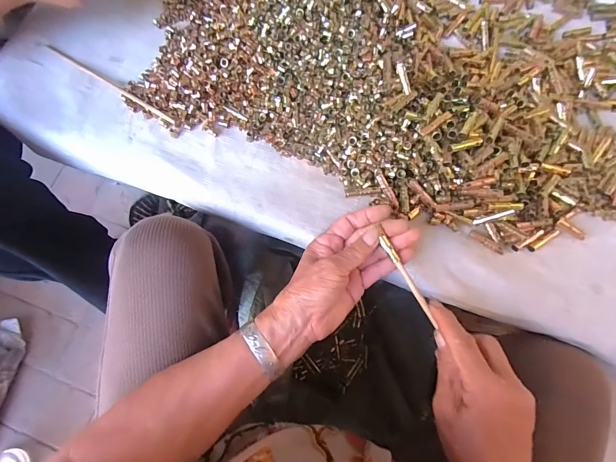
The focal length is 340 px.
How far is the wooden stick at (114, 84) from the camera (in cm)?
42.4
